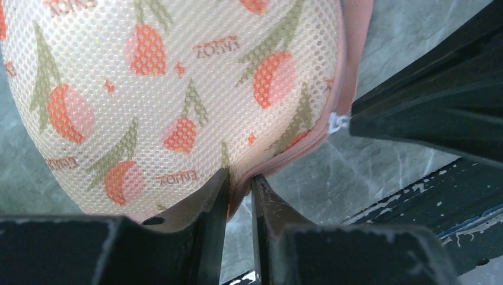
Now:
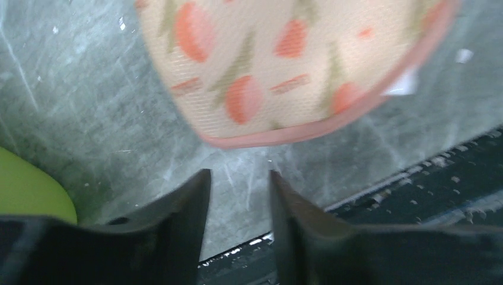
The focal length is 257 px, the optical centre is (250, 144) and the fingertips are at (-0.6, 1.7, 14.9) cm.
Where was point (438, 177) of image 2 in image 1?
[420, 203]
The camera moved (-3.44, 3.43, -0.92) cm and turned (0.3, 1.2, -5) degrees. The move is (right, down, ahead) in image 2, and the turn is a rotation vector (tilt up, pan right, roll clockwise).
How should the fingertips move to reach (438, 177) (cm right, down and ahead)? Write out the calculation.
Same point in image 1: (420, 203)
Lens distortion: small
Corrected for the turn = (420, 203) rotated by (-0.3, -1.2, 5) degrees = (407, 218)
Disparity in y = 218 − 177 = 41 px
Pixels from centre = 218 − 144 = 74 px
Depth = (focal length × move down − pixels from centre × move ahead) / disparity = (257 × 3.43 − 74 × (-0.92)) / 41 = (881.51 − (-68.08)) / 41 = 949.59 / 41 = 23.2 cm
Right of the camera ≈ 17.2 cm
Down from the camera ≈ 3.0 cm
From the fingertips = (right, down, depth) − fingertips = (17.2, 3.0, 23.2) − (-0.6, 1.7, 14.9) = (17.8, 1.3, 8.3) cm
Would the fingertips close on that exact spot? no
